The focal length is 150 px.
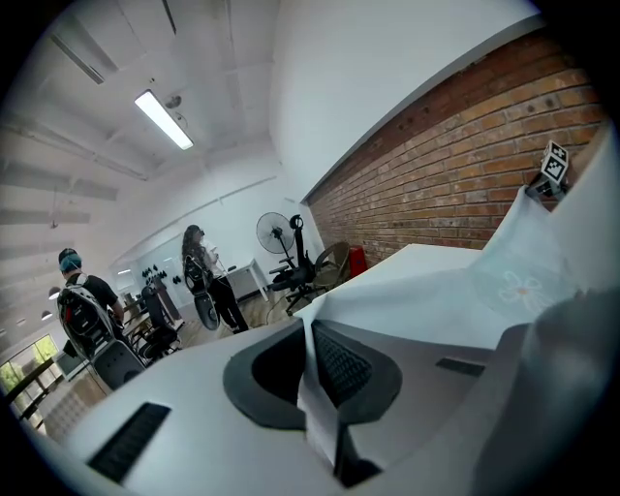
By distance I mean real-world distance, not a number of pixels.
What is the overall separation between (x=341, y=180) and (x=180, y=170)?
3279 mm

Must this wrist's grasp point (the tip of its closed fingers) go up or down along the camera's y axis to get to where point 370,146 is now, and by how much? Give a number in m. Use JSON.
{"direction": "up", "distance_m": 0.801}

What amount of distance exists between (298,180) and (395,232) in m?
1.804

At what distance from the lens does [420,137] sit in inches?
21.63

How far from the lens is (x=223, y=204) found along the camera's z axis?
2645 mm

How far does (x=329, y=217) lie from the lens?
2196 mm

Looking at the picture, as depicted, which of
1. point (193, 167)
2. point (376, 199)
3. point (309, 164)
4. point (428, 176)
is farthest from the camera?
point (193, 167)

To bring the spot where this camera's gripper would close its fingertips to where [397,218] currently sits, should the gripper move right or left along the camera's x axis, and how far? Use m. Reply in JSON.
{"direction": "right", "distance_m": 0.664}

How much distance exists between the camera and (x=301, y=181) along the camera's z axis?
7.212 feet

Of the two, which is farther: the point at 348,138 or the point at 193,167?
the point at 193,167

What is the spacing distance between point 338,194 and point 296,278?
44.72 inches

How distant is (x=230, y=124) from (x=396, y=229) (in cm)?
307.9

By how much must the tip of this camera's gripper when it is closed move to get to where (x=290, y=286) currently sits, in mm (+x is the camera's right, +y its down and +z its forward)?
(-227, 420, 1663)

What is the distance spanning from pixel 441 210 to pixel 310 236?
254.7cm

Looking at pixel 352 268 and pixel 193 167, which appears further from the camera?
pixel 193 167

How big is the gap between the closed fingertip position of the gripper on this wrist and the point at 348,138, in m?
1.173

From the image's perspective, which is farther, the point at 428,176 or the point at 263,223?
the point at 263,223

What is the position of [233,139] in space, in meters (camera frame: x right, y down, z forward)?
(-1.537, -2.259, 2.454)

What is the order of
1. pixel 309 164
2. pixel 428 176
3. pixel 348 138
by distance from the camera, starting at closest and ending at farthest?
pixel 428 176 → pixel 348 138 → pixel 309 164

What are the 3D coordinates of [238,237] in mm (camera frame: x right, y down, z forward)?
(-1391, -209, 2791)

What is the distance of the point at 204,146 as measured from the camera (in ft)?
7.375

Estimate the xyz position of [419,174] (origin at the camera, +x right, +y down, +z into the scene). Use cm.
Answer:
(64.8, -42.5, 67.4)

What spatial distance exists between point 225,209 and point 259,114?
191.1 centimetres

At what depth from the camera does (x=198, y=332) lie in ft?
7.088

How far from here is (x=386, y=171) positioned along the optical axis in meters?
0.899

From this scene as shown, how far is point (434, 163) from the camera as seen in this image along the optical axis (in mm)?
560

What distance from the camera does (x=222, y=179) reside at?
256.9 centimetres
